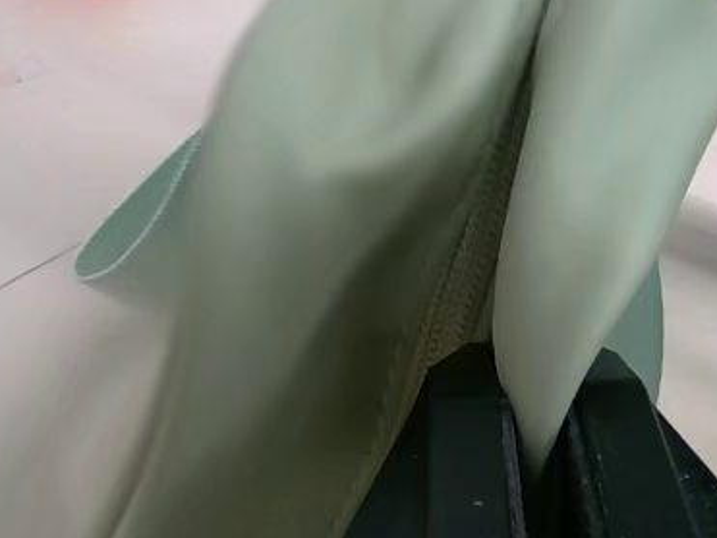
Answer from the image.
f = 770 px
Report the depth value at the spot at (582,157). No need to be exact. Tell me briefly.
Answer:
7 centimeters or so.
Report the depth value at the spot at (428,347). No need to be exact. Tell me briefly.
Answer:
9 centimeters or so.
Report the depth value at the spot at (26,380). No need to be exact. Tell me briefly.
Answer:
25 centimeters or so.
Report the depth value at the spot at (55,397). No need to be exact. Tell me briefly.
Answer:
24 centimeters or so.
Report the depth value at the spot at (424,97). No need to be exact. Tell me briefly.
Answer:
9 centimeters or so.
